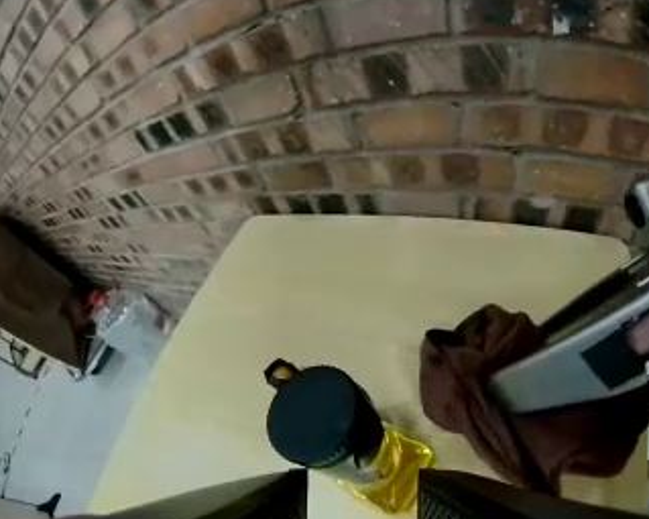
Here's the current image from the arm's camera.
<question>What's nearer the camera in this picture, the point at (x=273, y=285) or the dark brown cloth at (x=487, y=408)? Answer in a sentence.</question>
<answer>The dark brown cloth at (x=487, y=408) is in front.</answer>
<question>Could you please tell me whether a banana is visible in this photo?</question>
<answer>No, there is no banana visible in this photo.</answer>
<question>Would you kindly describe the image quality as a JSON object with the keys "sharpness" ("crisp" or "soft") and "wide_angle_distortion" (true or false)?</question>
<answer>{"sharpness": "soft", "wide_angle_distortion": true}</answer>
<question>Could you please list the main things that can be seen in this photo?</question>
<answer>The photo shows a pale tabletop, a bottle with a black lid, a shiny yellow item, a dark brown cloth, a grey and black device, a brick wall, a clear container with a red top and parts of a black gripper.</answer>
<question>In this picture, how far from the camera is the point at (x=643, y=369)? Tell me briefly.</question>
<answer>7.4cm or so.</answer>
